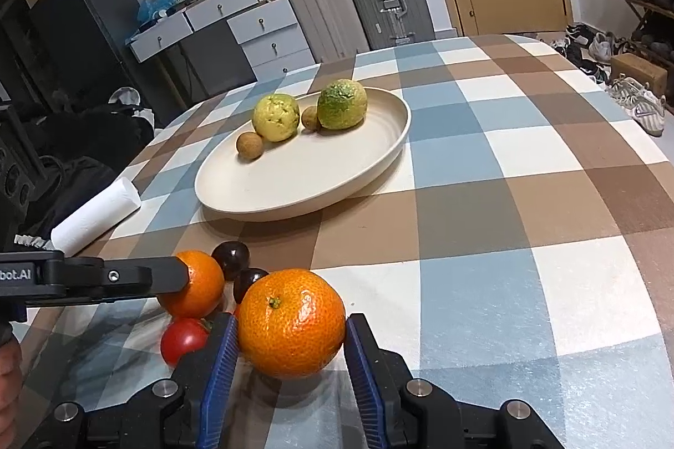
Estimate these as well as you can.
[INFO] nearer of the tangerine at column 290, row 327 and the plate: tangerine
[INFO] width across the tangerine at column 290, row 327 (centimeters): 3.7
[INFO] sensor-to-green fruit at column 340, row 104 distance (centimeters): 28.2
